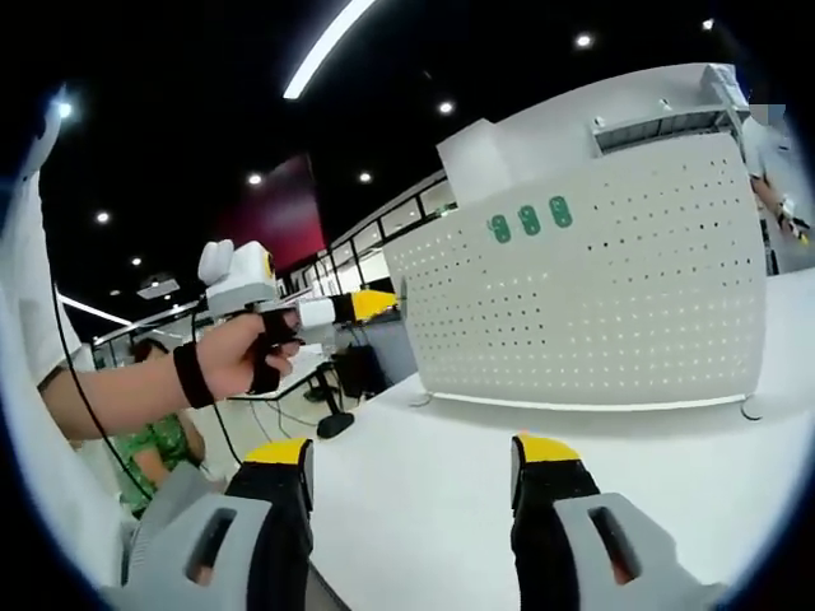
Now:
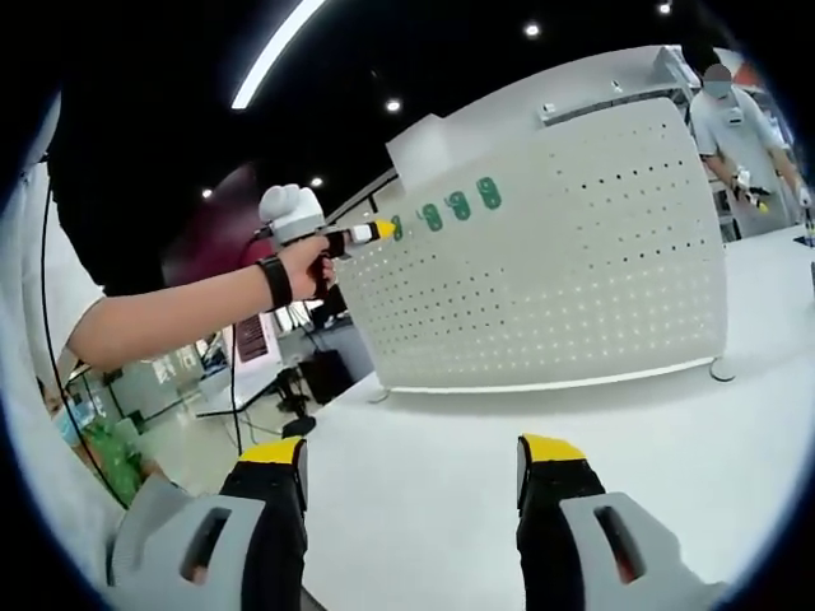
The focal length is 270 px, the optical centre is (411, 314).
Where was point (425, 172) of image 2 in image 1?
[476, 176]
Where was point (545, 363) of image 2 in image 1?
[580, 386]
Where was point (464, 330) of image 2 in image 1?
[506, 345]
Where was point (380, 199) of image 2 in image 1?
[427, 199]
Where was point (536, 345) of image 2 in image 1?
[574, 368]
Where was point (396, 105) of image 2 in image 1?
[449, 106]
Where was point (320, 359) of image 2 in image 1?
[355, 353]
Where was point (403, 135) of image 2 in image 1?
[453, 138]
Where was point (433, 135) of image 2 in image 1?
[485, 140]
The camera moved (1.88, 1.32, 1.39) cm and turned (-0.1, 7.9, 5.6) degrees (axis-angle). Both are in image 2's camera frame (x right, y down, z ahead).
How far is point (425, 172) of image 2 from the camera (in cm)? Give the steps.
Match in image 1: (476, 176)
Lens distortion: too large to triangulate
Depth by eye: about 261.4 cm
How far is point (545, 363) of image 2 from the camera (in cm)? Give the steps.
Match in image 1: (580, 386)
Lens distortion: too large to triangulate
Depth by eye: about 37.9 cm
